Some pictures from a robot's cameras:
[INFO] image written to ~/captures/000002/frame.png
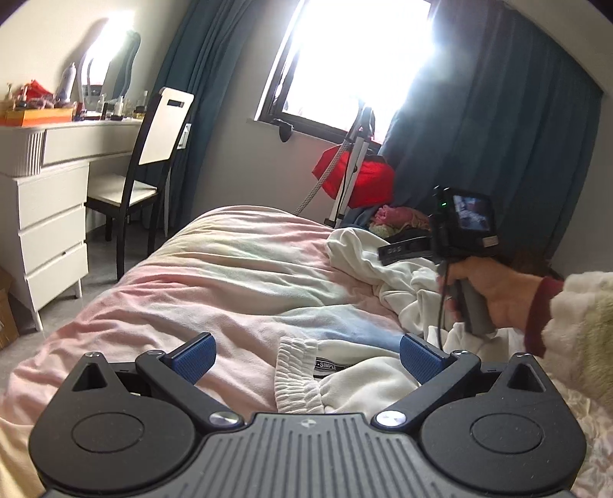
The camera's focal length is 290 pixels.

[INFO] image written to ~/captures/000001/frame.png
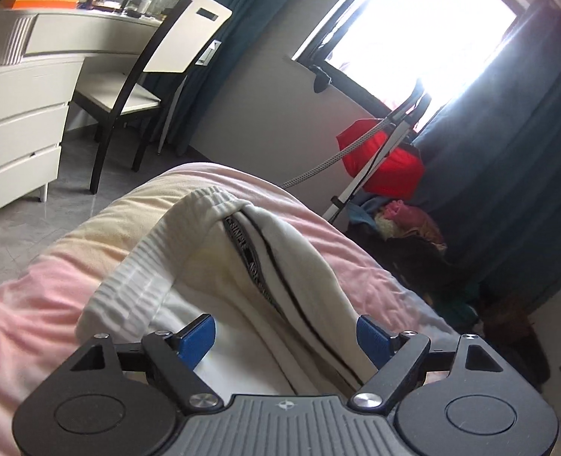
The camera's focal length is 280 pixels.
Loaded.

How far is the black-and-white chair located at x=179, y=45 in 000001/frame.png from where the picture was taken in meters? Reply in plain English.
Roughly 0.89 m.
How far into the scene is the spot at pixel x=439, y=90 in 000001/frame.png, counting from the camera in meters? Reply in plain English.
It's roughly 1.24 m from the lens.
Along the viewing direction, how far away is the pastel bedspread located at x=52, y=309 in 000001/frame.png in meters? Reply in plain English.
The depth is 0.16 m.
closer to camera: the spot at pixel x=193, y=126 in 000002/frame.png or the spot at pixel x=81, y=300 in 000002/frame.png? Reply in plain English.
The closer one is the spot at pixel x=81, y=300 in 000002/frame.png.
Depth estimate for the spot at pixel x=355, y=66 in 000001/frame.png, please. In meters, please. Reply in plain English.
1.40 m or so.
